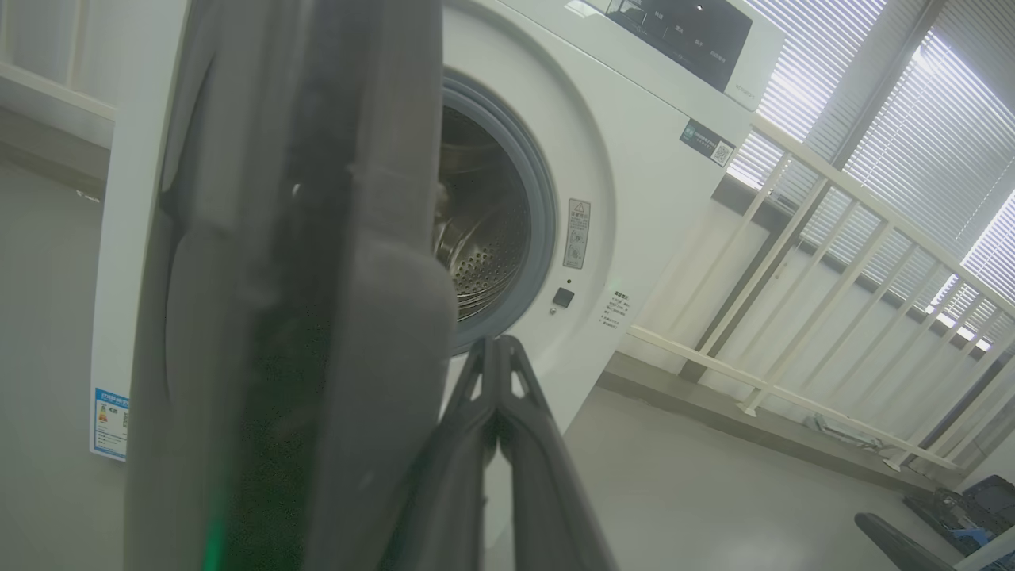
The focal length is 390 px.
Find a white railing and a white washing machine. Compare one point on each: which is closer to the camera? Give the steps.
White railing: at (936, 393), depth ≈ 181.2 cm
White washing machine: at (604, 90), depth ≈ 39.3 cm
Depths: 39.3 < 181.2
Answer: white washing machine
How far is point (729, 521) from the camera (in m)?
1.062
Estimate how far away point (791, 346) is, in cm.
163.3
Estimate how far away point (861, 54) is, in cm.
130.6
